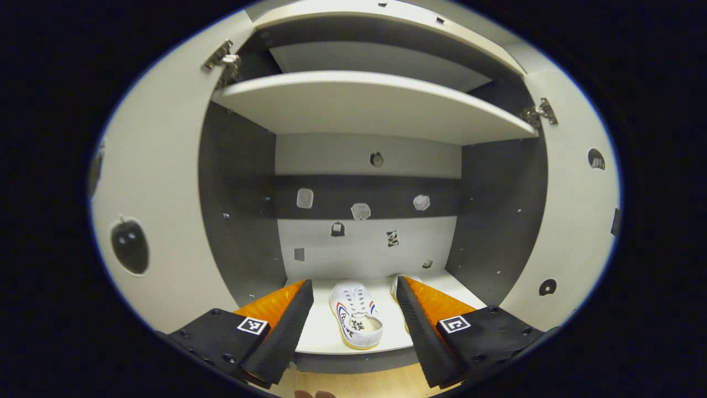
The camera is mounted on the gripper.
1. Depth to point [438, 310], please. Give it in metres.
It's about 0.084 m away.
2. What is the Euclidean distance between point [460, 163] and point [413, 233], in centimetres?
Straight line: 26.1 cm.
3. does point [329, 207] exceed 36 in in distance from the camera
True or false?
False
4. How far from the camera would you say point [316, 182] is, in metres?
Point [316, 182] sits about 0.360 m away.
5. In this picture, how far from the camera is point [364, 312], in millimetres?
Estimated at 304 mm.
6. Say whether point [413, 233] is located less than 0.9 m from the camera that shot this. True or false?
True
